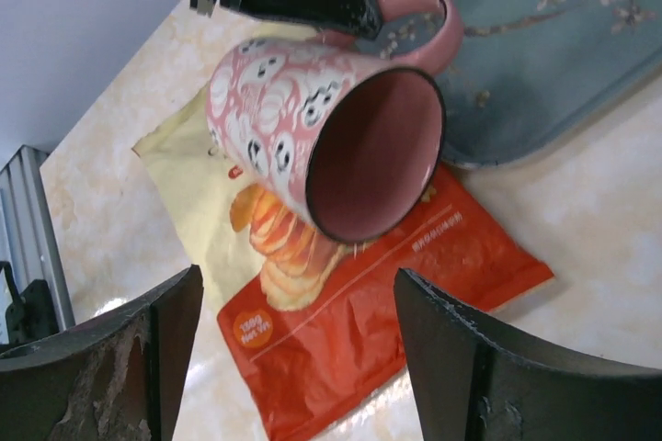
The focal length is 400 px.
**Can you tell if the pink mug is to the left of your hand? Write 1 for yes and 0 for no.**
0

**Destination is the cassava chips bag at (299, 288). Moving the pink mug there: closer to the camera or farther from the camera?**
farther

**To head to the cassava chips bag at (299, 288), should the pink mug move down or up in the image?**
down

